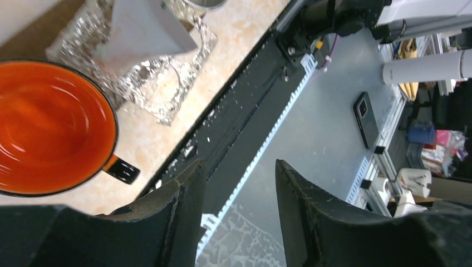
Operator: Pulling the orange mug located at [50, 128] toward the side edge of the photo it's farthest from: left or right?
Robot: Right
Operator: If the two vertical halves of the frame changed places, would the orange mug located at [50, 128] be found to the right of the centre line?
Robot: Yes
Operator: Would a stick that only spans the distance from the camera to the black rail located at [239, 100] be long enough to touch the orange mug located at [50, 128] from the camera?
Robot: Yes
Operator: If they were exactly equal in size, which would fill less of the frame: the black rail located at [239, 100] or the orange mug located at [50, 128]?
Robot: The black rail
